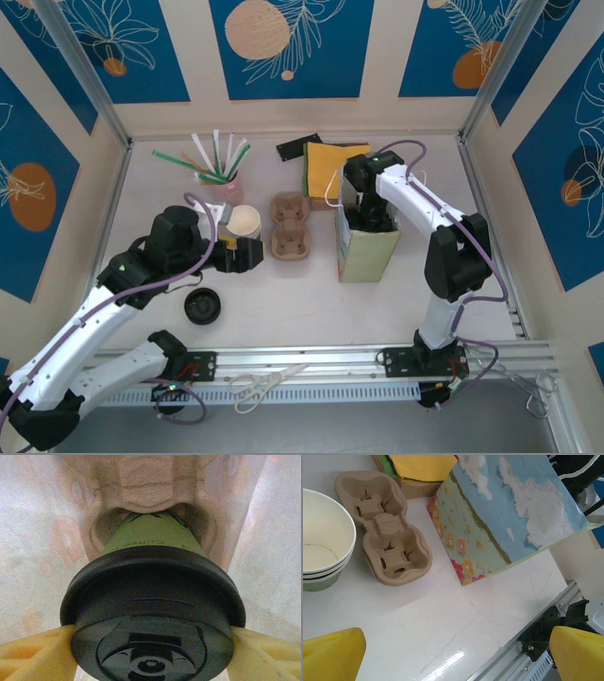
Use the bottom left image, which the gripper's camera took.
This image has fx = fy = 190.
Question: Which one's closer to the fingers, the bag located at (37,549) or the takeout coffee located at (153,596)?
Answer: takeout coffee

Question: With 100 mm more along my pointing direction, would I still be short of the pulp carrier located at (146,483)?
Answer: Nope.

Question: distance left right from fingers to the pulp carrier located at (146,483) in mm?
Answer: left 4

